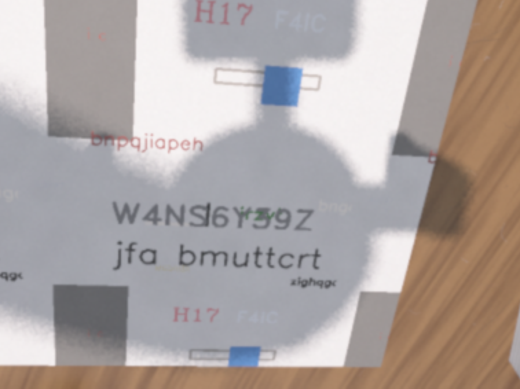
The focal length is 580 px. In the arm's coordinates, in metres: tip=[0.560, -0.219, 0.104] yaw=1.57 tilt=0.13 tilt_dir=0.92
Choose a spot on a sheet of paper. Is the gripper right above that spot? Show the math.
Sheet of paper: at (193, 116)
Going straight down, the gripper lands at: (206, 79)
Offset right in the picture ~ -0.006 m
Offset up in the picture ~ -0.016 m
Picture right, in the arm's axes = (cos(yaw), sin(yaw)) = (cos(1.57), sin(1.57)) = (0.001, 1.000)
Picture up, in the arm's axes = (-sin(yaw), cos(yaw)) = (-1.000, 0.001)
Move = offset right * picture right + offset up * picture up = -0.006 * (0.001, 1.000) + (-0.016) * (-1.000, 0.001) = (0.016, -0.006) m
New position = tip + move = (0.560, -0.219) + (0.016, -0.006) = (0.576, -0.225) m
Length of the move = sqrt(0.016**2 + (-0.006)**2) = 0.017 m
Lined up (within 0.02 m)? 0.017 < 0.02, so yes
